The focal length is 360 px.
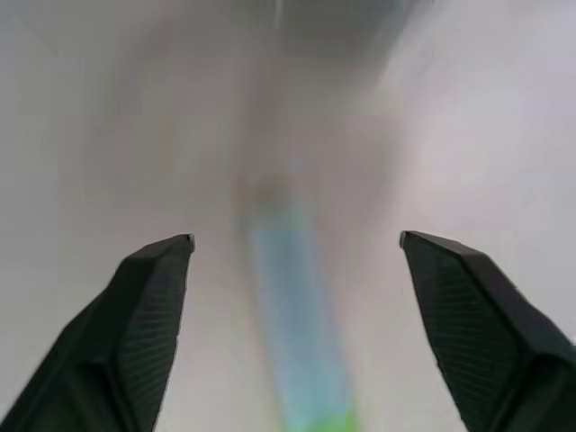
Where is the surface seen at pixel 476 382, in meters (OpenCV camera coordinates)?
(0.037, 0.032, 0.066)

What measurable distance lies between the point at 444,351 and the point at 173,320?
0.061 m

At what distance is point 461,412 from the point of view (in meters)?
0.070

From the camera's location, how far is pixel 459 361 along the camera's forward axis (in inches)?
2.80

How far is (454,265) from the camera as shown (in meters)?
0.074

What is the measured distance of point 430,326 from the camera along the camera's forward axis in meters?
0.084

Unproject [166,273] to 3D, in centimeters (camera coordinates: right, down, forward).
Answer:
(-2.6, 1.3, 7.8)

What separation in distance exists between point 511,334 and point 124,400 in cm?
6.6

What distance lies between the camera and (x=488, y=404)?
63 millimetres

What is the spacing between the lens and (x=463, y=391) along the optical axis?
0.230ft

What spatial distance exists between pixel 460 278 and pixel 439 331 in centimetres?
1.6

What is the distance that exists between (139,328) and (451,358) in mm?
63

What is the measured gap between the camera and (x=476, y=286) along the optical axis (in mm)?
66

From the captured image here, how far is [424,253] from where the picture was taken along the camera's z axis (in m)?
0.089

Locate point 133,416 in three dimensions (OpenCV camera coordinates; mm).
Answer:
(-27, 36, 62)

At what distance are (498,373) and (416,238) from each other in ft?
0.133

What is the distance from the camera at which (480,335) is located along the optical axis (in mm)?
65
